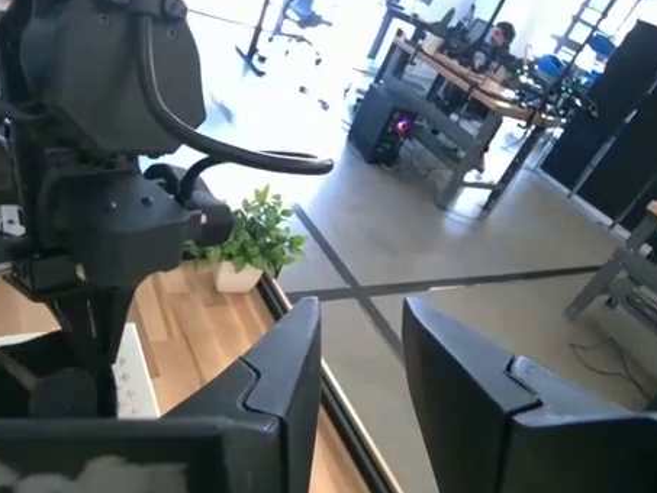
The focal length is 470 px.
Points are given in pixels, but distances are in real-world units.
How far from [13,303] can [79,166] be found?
16.53 inches

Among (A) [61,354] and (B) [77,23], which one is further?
(A) [61,354]

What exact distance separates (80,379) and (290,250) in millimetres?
391

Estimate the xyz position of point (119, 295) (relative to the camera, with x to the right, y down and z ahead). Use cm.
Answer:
(-12.7, 2.9, 28.6)

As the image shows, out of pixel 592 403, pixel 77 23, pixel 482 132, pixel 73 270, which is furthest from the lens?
pixel 482 132

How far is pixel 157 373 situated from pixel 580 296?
9.529 feet

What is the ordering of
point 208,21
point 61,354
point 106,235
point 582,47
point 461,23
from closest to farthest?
point 106,235
point 61,354
point 461,23
point 582,47
point 208,21

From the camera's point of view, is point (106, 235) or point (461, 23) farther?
point (461, 23)

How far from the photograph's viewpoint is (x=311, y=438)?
87 millimetres

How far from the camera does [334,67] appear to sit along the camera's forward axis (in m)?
4.918

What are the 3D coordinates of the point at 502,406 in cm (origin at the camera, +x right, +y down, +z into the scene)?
(2.3, 2.1, 6.1)

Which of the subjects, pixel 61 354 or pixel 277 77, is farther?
pixel 277 77

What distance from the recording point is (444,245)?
3112mm

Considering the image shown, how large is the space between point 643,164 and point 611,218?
0.583m

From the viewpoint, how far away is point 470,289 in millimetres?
2779

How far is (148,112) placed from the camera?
19.7 centimetres

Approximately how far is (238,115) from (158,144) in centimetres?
364.3

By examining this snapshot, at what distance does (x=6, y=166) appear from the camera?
0.487m

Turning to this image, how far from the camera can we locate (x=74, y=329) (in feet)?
0.920

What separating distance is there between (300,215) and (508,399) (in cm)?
271.1

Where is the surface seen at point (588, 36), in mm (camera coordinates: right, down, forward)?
(2434, -1964, 4371)

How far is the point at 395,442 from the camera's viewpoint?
169.4cm

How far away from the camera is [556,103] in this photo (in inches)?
138.80
